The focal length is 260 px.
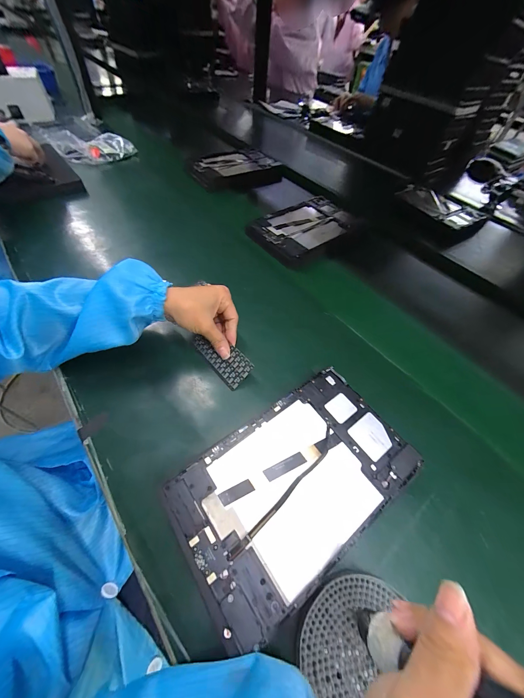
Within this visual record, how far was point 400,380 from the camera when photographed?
14.93 inches

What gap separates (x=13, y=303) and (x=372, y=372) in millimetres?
455

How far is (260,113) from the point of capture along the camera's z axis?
1194 millimetres

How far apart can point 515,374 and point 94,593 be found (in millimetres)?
755

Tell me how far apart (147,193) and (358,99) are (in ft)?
3.710

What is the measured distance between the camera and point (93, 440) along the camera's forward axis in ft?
0.978

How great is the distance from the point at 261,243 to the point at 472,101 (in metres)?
0.809

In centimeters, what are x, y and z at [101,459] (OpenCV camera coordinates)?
(-18.1, 12.5, 28.8)

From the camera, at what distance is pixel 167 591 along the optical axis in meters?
0.234

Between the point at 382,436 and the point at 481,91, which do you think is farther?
the point at 481,91

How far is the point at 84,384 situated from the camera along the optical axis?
1.094ft

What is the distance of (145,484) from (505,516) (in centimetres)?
39.6

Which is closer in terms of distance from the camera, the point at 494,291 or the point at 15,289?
the point at 15,289

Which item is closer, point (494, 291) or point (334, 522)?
point (334, 522)

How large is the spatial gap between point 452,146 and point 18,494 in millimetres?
1272

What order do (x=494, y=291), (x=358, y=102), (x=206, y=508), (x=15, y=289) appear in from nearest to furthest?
(x=206, y=508), (x=15, y=289), (x=494, y=291), (x=358, y=102)

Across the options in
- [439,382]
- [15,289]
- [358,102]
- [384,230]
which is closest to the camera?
[15,289]

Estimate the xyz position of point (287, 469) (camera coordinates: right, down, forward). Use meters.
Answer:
(0.027, 0.129, 0.272)

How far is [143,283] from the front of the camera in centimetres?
30.3

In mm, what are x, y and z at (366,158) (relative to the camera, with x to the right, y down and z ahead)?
(374, -686, 918)

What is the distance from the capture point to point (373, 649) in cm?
16.4

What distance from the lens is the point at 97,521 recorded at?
34.2 centimetres

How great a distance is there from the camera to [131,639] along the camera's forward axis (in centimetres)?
31.5
